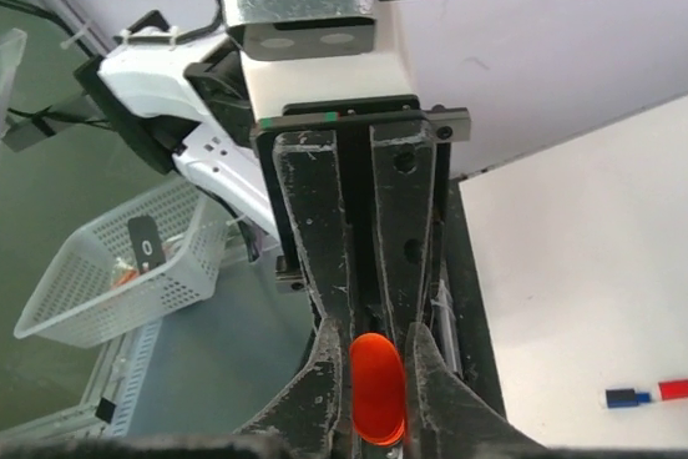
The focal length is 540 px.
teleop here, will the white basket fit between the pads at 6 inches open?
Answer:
No.
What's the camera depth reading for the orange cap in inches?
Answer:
About 4.1 inches.
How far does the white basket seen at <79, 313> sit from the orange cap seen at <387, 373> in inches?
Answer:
About 32.8 inches.
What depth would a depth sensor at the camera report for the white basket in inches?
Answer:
About 31.3 inches.
